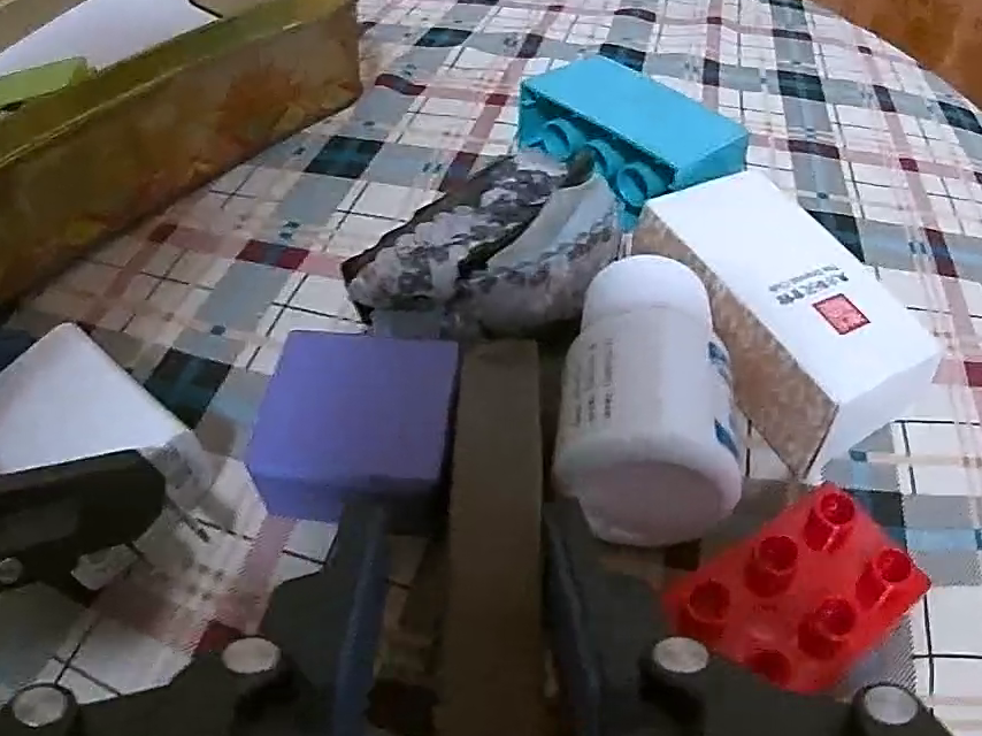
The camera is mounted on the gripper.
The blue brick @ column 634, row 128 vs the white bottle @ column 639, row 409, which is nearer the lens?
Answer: The white bottle
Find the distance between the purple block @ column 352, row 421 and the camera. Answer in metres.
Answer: Approx. 0.137 metres
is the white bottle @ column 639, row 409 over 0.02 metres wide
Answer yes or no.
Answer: Yes
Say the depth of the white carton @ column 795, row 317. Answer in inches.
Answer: Approx. 5.6 inches
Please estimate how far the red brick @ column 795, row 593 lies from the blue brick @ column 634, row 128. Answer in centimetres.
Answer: Approx. 13.4 centimetres
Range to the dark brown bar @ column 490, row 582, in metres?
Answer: Approx. 0.105 metres
